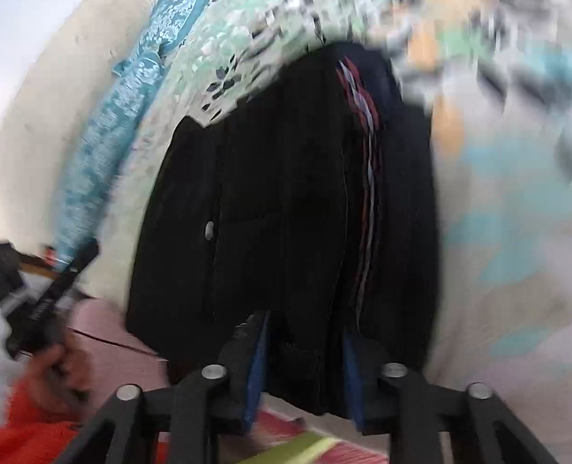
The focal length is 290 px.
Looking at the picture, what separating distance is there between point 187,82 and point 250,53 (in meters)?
0.23

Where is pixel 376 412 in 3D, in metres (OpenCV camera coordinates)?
(0.022, 0.045, 0.060)

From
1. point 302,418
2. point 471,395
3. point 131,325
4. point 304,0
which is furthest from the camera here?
point 304,0

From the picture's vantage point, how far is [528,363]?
85 millimetres

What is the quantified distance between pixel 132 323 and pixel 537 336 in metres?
0.35

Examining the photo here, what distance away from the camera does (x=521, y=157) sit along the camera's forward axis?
114 mm

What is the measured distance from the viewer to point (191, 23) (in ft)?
2.57

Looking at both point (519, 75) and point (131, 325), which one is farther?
point (131, 325)

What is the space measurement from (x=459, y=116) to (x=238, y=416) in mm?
189

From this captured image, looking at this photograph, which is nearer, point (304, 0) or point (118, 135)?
point (304, 0)

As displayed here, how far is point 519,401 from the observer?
0.08 meters

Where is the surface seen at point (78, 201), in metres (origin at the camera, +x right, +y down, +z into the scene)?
(-0.623, -0.095, 0.702)

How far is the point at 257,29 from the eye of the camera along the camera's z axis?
0.41 m

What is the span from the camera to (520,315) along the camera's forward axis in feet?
0.31

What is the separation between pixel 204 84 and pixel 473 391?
562mm

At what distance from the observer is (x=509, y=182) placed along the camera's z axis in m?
0.12

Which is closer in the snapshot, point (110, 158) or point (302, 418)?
point (302, 418)

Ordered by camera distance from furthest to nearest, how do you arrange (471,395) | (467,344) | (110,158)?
(110,158) > (467,344) > (471,395)

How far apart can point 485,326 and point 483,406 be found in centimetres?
7.0

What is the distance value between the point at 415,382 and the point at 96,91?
51.03 inches

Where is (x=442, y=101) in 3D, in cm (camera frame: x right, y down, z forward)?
(10.1, -8.8, 15.7)

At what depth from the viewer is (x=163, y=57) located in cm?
80.2

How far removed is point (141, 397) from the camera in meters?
0.06
